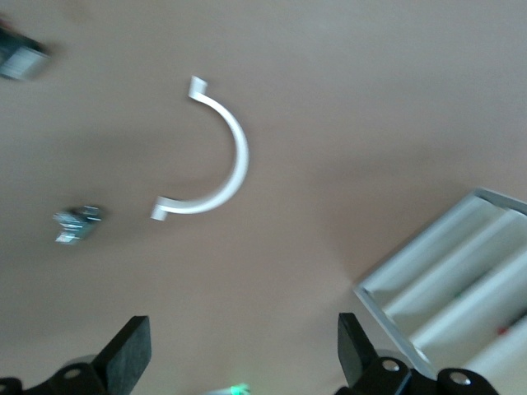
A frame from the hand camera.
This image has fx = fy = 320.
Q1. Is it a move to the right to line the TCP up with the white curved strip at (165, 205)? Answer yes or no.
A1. No.

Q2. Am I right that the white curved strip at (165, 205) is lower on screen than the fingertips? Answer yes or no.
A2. No.

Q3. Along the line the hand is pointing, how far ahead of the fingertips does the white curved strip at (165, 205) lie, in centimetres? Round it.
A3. 27 cm.

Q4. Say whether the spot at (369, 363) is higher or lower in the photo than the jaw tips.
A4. Lower.

